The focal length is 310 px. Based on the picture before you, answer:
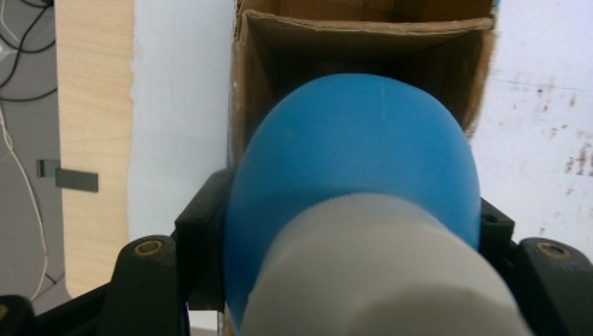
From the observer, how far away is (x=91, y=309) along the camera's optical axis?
75 millimetres

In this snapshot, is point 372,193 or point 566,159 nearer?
point 372,193

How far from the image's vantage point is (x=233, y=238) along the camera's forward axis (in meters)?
0.09

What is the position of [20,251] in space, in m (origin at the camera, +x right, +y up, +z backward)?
(-0.858, -0.260, -0.950)

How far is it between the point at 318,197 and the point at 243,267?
29mm

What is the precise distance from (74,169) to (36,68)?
0.78 meters

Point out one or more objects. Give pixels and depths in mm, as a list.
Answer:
- blue bottle [356, 179]: 77 mm

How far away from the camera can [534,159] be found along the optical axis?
289 millimetres

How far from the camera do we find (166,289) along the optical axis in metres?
0.07

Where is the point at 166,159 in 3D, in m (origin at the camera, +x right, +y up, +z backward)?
(-0.125, 0.008, -0.296)

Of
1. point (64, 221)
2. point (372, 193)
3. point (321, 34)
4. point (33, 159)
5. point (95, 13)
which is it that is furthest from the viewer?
point (33, 159)

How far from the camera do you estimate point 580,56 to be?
0.883ft

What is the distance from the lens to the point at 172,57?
0.905 feet

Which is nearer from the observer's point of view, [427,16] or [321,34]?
[321,34]

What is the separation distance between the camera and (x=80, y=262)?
0.33 meters

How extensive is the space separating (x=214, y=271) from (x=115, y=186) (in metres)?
0.27

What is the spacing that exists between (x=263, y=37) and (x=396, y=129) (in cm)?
9.4

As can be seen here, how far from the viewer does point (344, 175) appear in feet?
0.25
